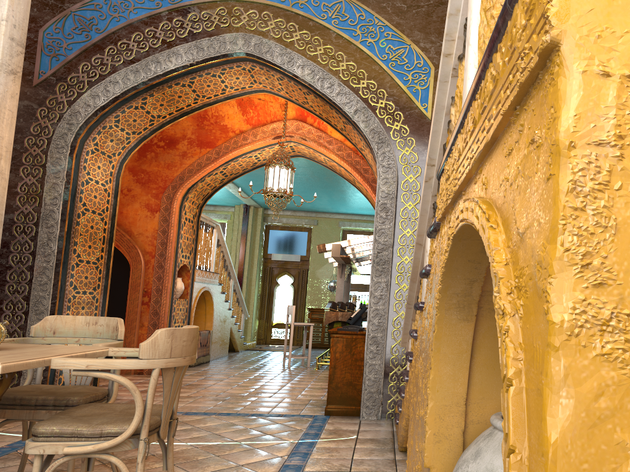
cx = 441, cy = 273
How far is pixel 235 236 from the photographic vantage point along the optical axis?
16687 mm

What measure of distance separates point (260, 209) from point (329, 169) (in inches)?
273

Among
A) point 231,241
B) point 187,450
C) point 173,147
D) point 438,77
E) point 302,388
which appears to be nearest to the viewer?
point 438,77

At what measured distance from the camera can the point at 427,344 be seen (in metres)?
2.66

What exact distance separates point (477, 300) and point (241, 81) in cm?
645

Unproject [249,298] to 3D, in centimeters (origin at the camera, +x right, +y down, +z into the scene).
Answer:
(-606, 79, 1660)

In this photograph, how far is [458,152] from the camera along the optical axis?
1765mm

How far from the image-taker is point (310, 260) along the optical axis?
679 inches

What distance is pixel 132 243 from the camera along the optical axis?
9206 millimetres

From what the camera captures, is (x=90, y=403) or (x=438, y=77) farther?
(x=90, y=403)

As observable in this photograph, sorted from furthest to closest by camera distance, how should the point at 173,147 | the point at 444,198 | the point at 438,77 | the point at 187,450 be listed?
the point at 173,147
the point at 187,450
the point at 438,77
the point at 444,198

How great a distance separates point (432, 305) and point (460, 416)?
580mm

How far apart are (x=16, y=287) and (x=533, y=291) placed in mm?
7233

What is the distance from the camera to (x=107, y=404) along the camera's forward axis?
3.18 meters

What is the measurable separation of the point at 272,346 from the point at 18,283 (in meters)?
10.5

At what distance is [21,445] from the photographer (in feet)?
15.0

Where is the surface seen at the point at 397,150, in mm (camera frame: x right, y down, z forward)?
(-579, -1561, 6630)

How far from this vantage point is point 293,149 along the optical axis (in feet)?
33.7

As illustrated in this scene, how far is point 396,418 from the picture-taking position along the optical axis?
17.4 feet

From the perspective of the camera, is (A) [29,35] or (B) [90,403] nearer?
(B) [90,403]

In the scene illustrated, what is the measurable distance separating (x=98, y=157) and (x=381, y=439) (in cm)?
516

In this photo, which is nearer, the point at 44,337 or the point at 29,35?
the point at 44,337

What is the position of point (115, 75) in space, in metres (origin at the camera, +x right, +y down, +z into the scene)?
(-3.91, -2.35, 6.22)
